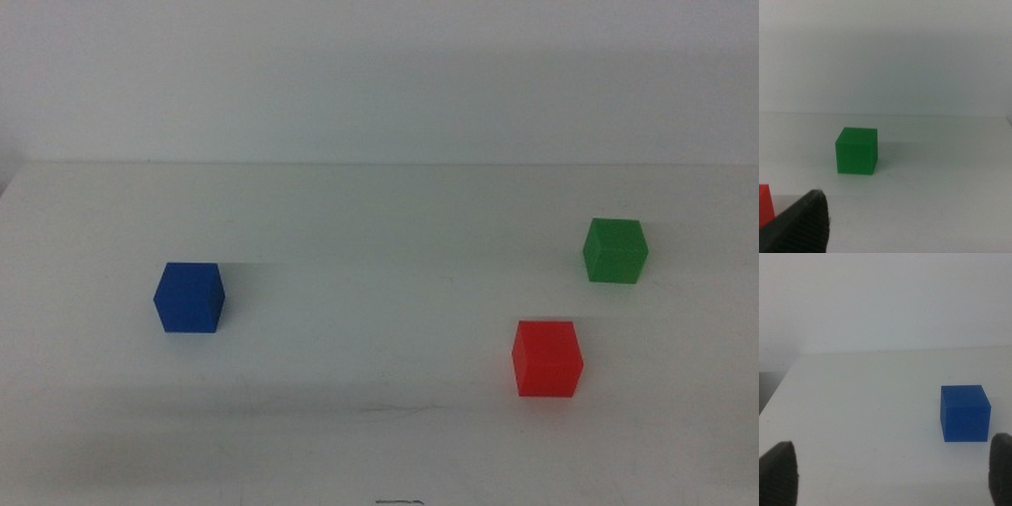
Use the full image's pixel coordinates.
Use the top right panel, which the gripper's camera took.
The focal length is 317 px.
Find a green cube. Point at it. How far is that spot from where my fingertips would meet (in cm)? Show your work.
Where the fingertips would meet: pixel (925, 210), depth ≈ 11.9 cm
Green cube: pixel (856, 150), depth ≈ 45.6 cm
Ahead = object depth − fingertip depth = 45.6 − 11.9 = 33.7 cm
Right of the fingertips ≈ -8.1 cm
Down from the fingertips ≈ 0.4 cm
Total distance = √(ahead² + right² + down²) = √(33.7² + (-8.1)² + 0.4²) = 34.7 cm
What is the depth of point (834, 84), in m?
0.645
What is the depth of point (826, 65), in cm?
62.6
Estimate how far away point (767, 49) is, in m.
0.610
